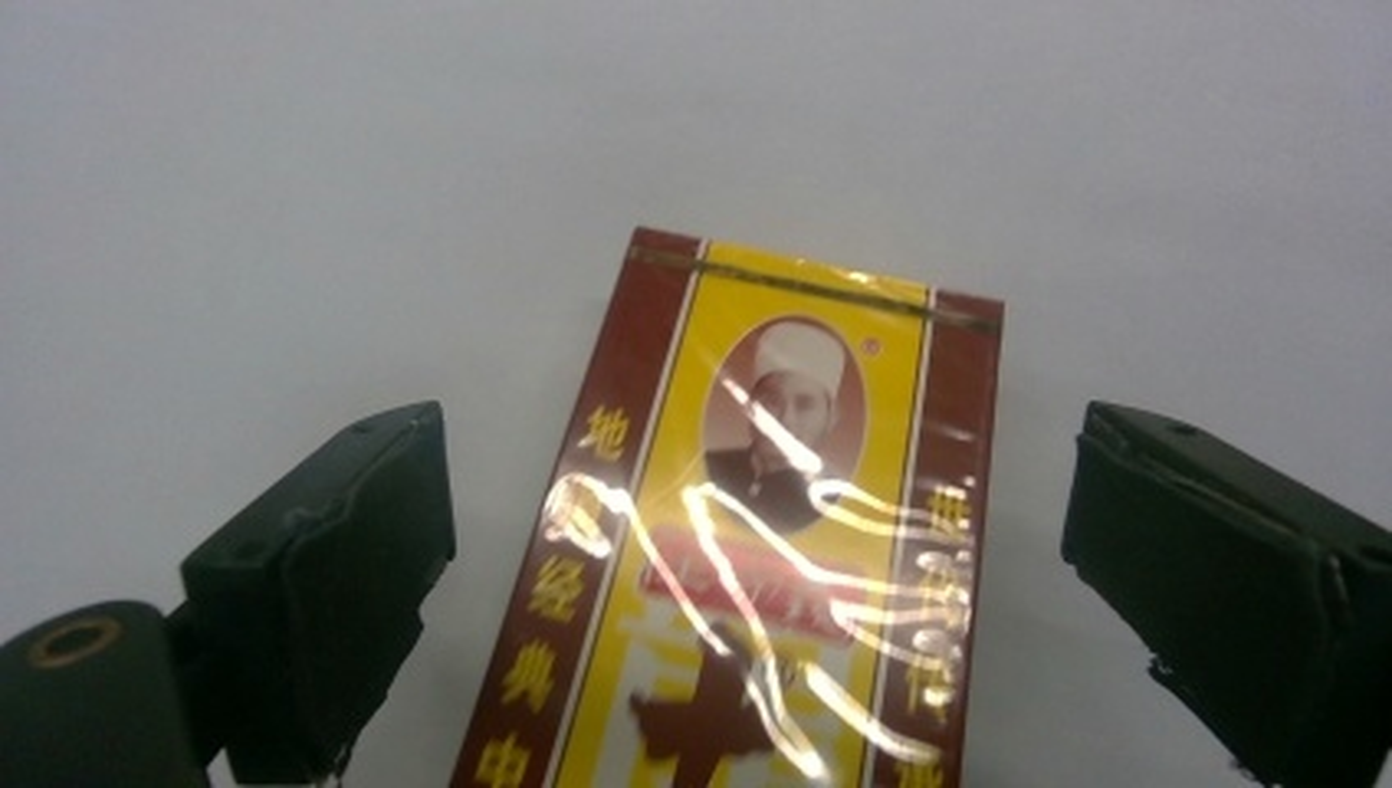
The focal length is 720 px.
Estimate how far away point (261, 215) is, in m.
0.144
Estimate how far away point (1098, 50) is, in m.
0.159
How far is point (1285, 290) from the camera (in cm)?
13.6
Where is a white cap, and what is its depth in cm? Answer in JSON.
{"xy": [799, 349], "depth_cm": 10.3}
